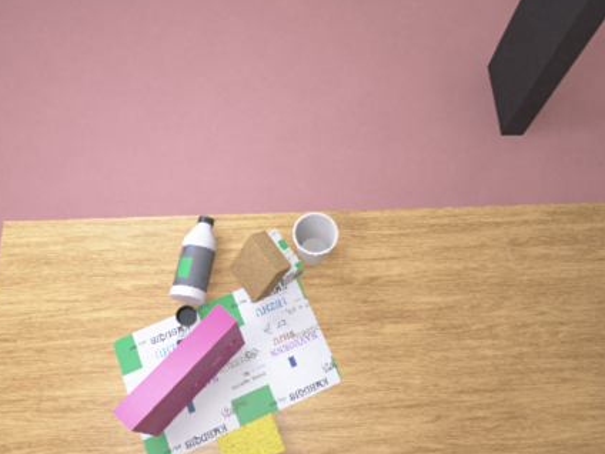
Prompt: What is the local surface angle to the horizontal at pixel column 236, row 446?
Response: 0°.

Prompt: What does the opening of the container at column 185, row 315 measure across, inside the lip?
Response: 0.034 m.

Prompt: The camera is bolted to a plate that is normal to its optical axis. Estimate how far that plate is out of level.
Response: 22°.

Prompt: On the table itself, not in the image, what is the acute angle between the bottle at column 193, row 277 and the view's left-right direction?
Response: 81°.

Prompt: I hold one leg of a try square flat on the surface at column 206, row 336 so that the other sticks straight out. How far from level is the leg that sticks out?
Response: 90°.

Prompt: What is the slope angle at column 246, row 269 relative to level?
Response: 59°.

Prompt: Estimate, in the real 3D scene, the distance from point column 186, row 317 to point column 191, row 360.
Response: 0.207 m.

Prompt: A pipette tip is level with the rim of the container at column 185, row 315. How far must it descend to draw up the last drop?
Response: 0.018 m.

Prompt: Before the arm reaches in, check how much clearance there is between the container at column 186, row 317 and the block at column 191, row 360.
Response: 0.051 m.

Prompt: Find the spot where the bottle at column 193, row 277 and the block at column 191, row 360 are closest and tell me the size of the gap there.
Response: 0.060 m.

